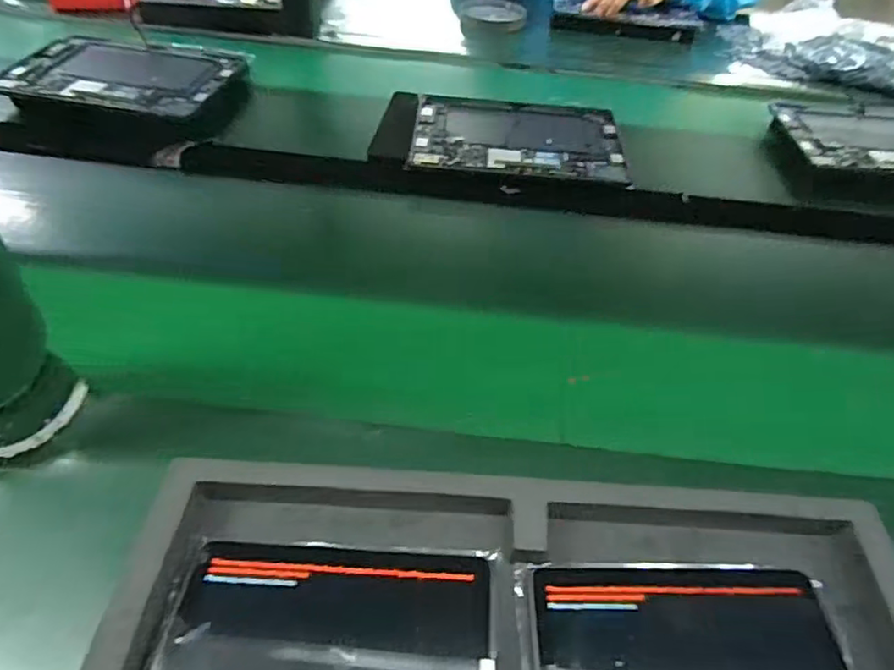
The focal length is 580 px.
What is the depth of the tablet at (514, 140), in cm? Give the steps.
Edge pixels: (369, 145), (628, 166)
Real size ≈ 31.7 cm
Size in pixels = √((628 - 369)² + (166 - 145)²) = 260 px
Distance = focal length · real size / size in pixels = 580 · 31.7 / 260 = 70.7 cm
